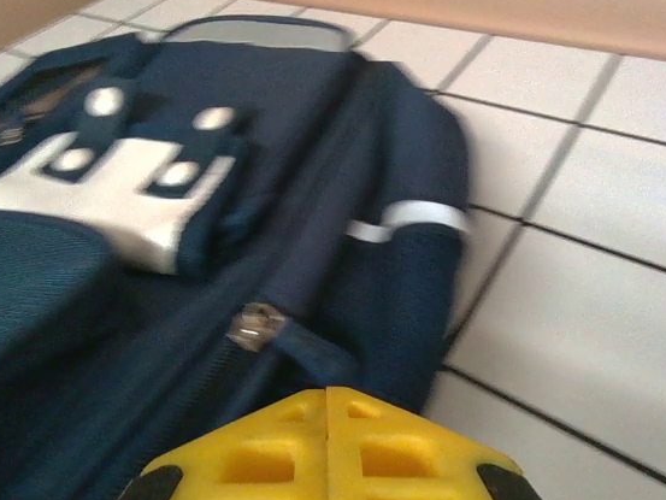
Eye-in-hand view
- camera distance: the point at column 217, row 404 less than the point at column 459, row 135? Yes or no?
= Yes
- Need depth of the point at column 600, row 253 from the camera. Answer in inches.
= 9.7
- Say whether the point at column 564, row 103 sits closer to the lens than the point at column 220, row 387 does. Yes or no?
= No
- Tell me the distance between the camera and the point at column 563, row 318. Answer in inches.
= 8.8
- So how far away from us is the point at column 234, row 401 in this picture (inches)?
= 5.7
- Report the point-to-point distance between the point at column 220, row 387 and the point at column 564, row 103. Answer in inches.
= 12.0
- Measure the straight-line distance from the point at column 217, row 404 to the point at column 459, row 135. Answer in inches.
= 6.5
